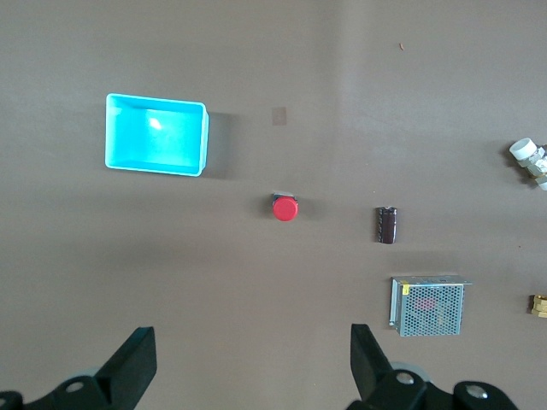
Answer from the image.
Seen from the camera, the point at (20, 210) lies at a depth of 57.8 centimeters.
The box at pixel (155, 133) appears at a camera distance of 56.2 centimeters.
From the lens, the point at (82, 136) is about 55.8 centimeters away.
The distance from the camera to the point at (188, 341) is 62.8 centimeters.
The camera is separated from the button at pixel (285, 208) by 51.5 centimeters.
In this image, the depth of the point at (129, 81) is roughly 54.4 centimeters.
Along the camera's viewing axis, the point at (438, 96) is 55.7 centimeters out.
